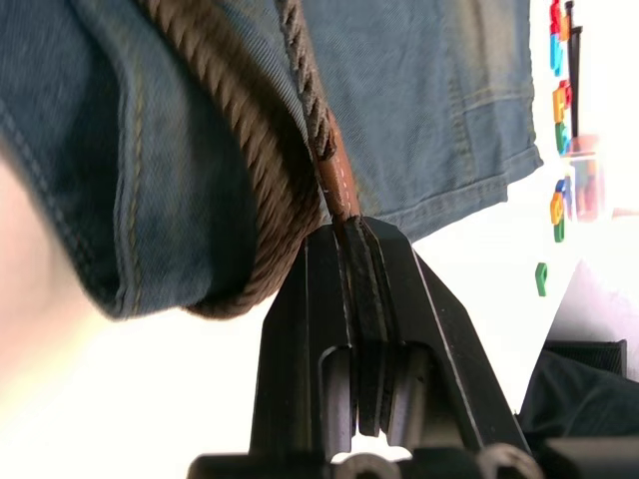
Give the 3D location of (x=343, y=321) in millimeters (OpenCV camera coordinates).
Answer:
(4, 14, 62)

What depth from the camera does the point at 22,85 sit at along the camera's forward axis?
97 mm

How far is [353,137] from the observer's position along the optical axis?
7.60 inches

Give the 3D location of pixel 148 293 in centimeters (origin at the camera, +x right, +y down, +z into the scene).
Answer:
(-5.0, 1.8, 11.6)

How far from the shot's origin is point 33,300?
0.345 ft

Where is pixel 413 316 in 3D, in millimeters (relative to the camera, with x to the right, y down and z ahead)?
(15, 13, 62)

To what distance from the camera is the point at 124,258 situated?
11.1cm

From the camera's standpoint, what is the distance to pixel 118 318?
0.115 meters

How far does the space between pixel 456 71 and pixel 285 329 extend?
267 millimetres

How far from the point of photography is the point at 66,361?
11.1 centimetres

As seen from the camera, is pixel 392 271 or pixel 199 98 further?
pixel 199 98

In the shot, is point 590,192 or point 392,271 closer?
point 392,271

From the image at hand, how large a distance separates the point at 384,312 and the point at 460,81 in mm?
261

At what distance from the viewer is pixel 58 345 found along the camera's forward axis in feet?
0.359

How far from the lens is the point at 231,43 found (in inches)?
4.50

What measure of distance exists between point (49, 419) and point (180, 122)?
92 mm

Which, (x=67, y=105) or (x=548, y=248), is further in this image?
(x=548, y=248)

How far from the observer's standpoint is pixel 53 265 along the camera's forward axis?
0.108 metres

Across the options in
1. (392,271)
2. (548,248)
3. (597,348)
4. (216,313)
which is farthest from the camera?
(597,348)

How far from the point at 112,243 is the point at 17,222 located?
0.023 meters

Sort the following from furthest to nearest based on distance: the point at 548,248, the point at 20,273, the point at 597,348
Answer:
the point at 597,348 > the point at 548,248 > the point at 20,273

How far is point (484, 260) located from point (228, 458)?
0.336m

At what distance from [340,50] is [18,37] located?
12.8cm
